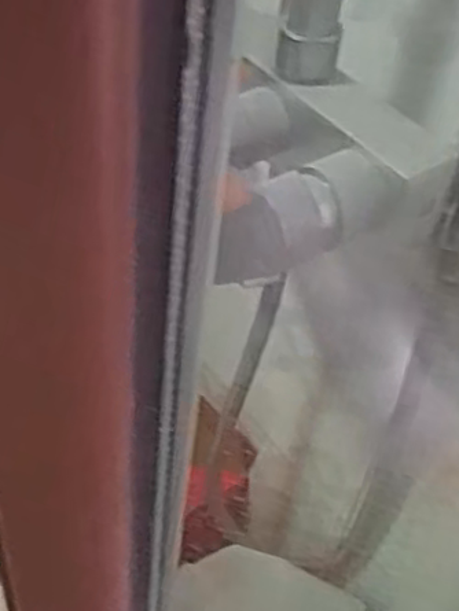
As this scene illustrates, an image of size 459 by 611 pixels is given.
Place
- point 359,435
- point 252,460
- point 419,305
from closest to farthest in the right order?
1. point 419,305
2. point 359,435
3. point 252,460

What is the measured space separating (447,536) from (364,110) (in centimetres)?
31.7

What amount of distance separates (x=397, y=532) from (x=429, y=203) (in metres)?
0.32

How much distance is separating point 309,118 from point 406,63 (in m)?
0.08

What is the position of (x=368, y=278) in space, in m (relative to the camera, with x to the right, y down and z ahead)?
(0.086, -0.016, 0.529)

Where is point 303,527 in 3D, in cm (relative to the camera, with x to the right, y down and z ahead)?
(6.9, 20.9, 77.4)

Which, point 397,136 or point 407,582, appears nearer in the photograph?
point 397,136

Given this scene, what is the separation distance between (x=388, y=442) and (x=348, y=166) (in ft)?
0.87

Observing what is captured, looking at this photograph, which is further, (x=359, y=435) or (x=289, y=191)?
(x=359, y=435)

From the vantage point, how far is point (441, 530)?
1.963 feet

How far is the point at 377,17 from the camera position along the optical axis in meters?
0.48

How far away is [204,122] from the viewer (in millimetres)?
176

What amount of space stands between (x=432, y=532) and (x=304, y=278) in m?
0.21

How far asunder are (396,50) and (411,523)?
0.34 meters

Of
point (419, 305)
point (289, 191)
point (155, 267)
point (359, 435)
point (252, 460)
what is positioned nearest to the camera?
point (155, 267)

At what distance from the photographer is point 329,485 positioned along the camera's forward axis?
2.291 feet

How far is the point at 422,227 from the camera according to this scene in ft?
1.40

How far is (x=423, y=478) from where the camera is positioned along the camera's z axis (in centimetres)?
58.9

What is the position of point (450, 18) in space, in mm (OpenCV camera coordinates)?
(111, -145, 443)

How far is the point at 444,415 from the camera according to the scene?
54.7cm

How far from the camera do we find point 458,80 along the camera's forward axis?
0.46 m

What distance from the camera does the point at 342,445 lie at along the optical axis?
0.66 metres

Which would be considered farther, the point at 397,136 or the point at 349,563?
the point at 349,563
